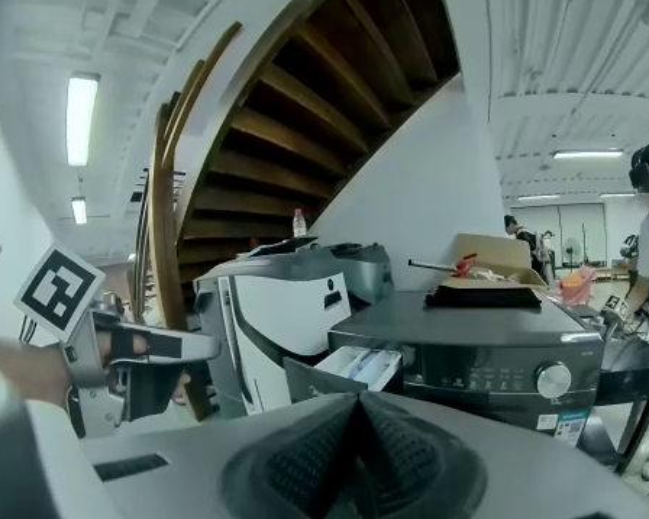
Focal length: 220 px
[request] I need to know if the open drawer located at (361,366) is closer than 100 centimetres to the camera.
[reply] yep
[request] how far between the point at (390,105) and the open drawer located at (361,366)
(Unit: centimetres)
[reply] Roughly 196.1 centimetres in a straight line.
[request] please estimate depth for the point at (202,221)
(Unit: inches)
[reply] 61.9 inches or so.
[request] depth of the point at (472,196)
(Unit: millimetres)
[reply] Close to 1520 millimetres.
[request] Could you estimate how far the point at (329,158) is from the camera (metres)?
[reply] 1.741 metres.
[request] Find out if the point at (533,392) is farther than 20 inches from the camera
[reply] nope
